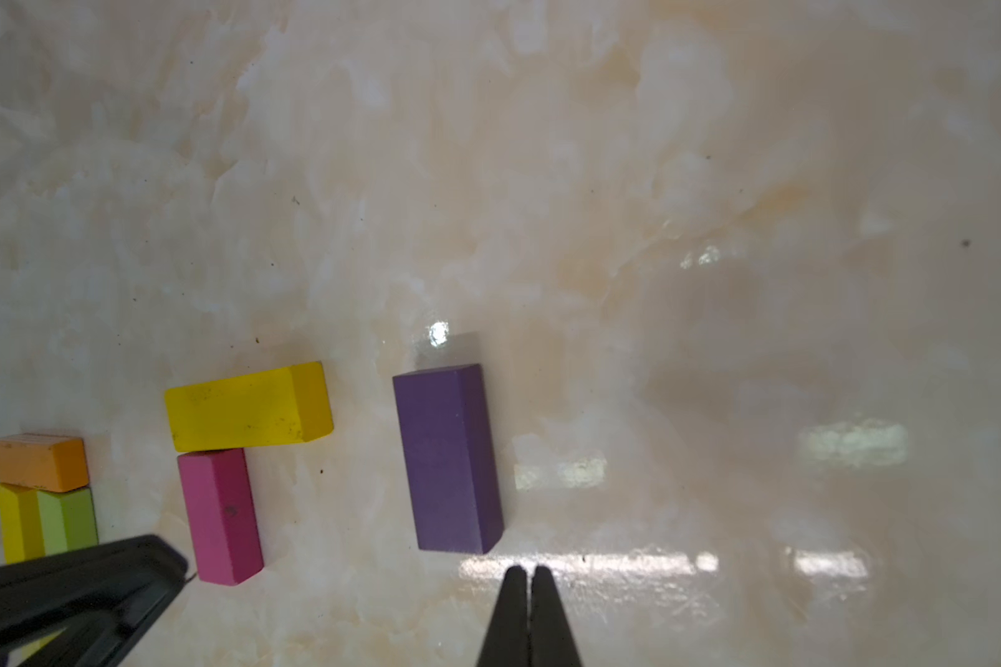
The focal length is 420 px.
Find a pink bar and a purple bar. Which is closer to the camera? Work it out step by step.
Pink bar: at (214, 476), depth ≈ 19.4 cm
Purple bar: at (439, 395), depth ≈ 14.5 cm
Depths: 14.5 < 19.4
Answer: purple bar
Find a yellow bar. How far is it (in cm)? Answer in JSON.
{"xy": [264, 408], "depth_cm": 17.7}
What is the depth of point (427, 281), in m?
0.161
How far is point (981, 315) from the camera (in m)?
0.103
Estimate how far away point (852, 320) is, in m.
0.113
